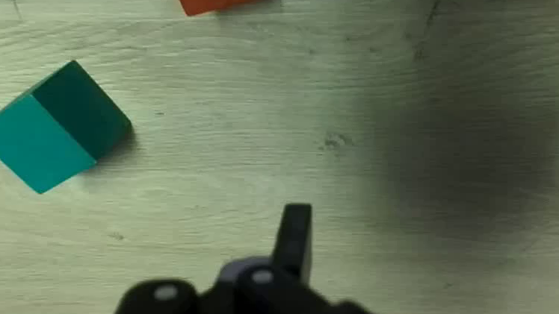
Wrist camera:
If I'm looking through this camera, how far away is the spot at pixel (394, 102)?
329 millimeters
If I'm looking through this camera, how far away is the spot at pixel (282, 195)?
379 millimeters
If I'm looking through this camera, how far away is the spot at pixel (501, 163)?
338 millimeters
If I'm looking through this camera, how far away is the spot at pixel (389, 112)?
333 millimeters
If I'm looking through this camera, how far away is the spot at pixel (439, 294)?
406 millimeters
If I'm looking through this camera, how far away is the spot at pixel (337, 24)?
310 millimeters
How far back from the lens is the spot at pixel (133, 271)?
439 millimeters
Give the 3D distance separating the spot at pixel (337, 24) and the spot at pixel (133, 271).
254 millimeters
